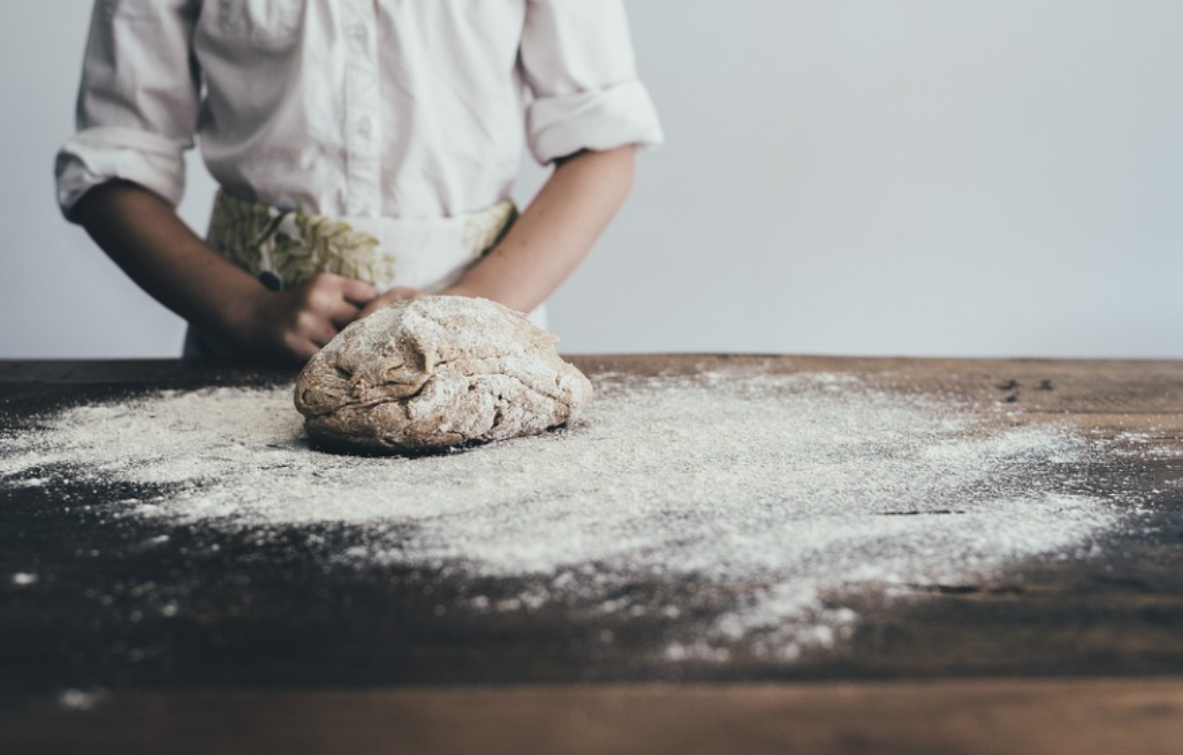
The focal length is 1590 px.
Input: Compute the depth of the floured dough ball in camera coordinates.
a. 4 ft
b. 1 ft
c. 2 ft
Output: a
